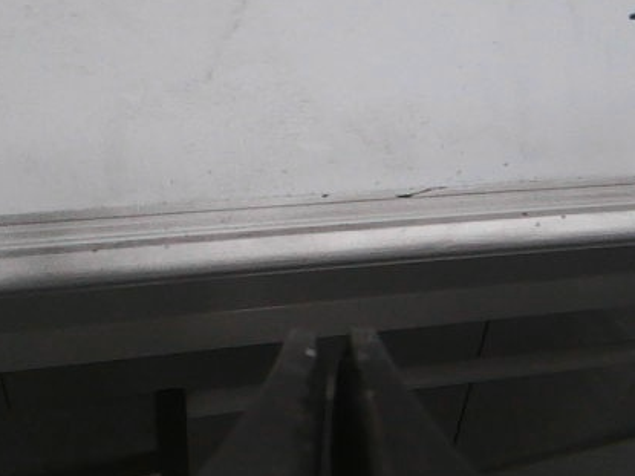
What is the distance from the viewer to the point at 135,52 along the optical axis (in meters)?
0.20

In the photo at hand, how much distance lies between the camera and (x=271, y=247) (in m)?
0.20

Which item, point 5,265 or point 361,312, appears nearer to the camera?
point 5,265

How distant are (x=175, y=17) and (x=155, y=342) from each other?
9.0cm

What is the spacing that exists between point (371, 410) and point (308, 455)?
0.038ft

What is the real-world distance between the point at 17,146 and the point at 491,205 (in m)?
0.14

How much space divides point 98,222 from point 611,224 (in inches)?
5.90

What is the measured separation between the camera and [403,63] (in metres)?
0.22

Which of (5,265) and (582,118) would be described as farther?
(582,118)

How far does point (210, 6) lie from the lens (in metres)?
0.21

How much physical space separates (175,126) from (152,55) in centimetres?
2.0

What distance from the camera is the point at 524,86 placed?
0.768 feet

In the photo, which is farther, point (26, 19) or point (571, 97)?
point (571, 97)

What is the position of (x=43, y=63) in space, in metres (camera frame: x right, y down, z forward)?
(-0.073, -0.046, 0.200)

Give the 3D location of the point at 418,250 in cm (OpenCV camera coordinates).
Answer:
(2.8, 0.3, 21.3)

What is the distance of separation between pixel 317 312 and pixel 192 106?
0.224 ft

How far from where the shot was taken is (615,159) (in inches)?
9.65

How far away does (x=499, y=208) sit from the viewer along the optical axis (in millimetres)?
226

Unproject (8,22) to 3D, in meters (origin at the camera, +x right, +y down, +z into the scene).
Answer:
(-0.081, -0.057, 0.197)

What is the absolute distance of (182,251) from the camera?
20.1 centimetres

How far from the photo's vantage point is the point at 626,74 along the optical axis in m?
0.24
